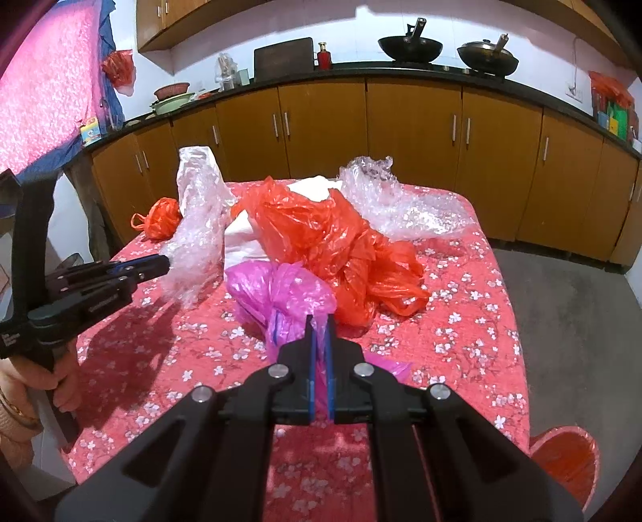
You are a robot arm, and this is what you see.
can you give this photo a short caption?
A gripper reaches toward crumpled plastic bags on a floral tablecloth in a kitchen.

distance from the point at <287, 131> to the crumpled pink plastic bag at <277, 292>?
42.0in

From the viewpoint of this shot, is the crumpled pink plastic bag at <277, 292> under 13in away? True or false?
True

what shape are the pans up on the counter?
They're round, with handles.

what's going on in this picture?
A black two-jawed gripper points at a pile of colourful plastic bags on a table with a red floral cloth, with another gripper and a hand at the left and a curved run of wooden kitchen cabinets behind.

